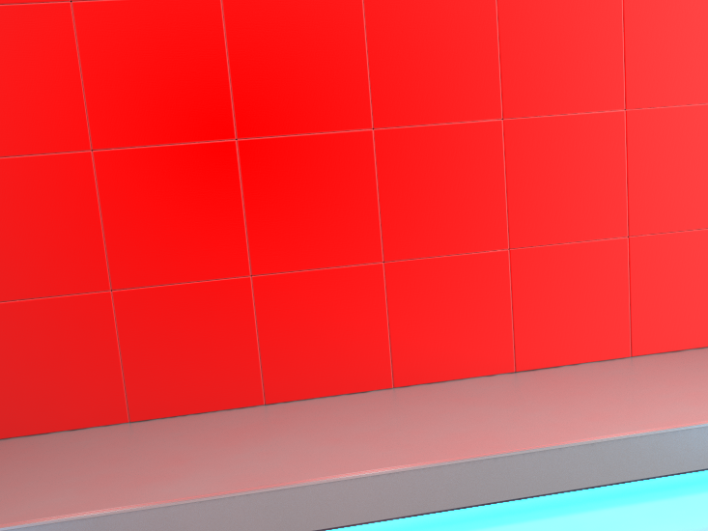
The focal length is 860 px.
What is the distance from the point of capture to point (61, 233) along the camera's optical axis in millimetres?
3070

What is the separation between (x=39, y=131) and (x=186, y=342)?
89 cm

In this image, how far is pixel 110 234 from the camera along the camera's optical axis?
309cm

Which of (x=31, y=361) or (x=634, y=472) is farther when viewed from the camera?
(x=31, y=361)

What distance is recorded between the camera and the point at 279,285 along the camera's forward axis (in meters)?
3.21

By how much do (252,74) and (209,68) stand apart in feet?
0.50

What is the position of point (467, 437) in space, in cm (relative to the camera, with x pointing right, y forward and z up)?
(36, 274, -56)

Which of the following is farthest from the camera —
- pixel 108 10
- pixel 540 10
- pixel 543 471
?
pixel 540 10

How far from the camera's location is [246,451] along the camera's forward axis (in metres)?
2.80

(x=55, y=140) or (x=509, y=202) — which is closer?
(x=55, y=140)

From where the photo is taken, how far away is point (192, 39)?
3.04 metres

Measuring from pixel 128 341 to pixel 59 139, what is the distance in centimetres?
75

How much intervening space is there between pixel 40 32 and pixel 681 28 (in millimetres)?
2355

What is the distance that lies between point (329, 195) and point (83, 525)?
142 cm

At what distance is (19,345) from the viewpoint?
3.10 m

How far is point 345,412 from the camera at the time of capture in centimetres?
310

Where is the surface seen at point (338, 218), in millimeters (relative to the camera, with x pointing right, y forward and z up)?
(-57, 3208, 174)

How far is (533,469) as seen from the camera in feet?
8.52

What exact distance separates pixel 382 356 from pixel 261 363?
467 mm

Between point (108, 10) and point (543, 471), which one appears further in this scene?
point (108, 10)

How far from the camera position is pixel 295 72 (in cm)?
311

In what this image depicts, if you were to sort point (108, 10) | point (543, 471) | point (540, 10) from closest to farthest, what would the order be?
point (543, 471)
point (108, 10)
point (540, 10)

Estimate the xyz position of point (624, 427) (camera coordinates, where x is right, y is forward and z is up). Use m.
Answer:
(0.87, 2.71, -0.52)
